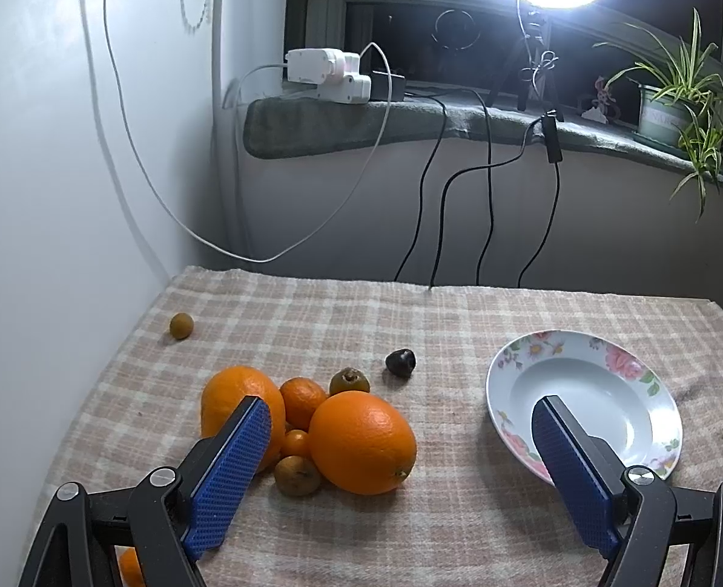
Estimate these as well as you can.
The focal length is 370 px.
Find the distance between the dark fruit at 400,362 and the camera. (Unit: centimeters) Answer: Its depth is about 31.1 centimeters.
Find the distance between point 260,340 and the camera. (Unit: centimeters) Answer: Its depth is about 35.5 centimeters.
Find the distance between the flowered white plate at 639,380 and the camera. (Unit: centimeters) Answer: Its depth is about 26.3 centimeters.
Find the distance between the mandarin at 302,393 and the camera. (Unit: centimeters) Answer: Its depth is about 26.3 centimeters.
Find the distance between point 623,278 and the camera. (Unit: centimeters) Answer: Its depth is about 54.8 centimeters.
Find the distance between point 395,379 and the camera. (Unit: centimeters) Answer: Its depth is about 31.6 centimeters.
